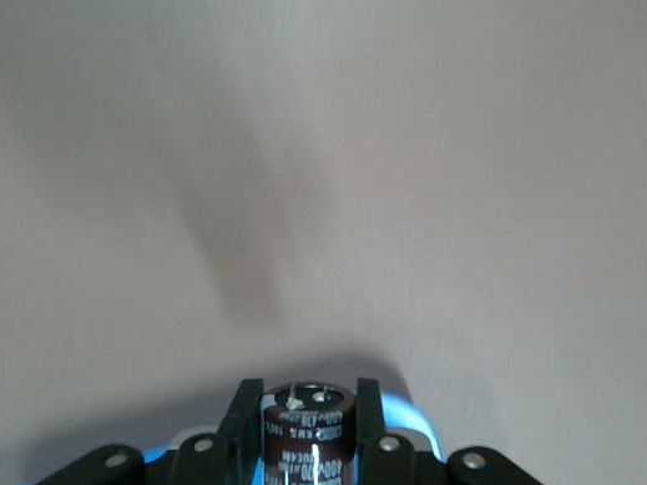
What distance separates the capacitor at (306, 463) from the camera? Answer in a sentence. It's about 0.136 m away.
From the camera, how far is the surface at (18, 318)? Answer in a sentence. It's roughly 0.258 m from the lens.
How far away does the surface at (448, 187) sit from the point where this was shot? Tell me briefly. Roughly 0.255 m.
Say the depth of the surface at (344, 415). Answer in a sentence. It's 0.140 m away.
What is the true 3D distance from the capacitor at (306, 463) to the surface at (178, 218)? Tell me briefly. Approximately 0.156 m.
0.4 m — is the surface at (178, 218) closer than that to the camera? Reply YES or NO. YES
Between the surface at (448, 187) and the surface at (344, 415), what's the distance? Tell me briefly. Around 0.152 m, point to point.
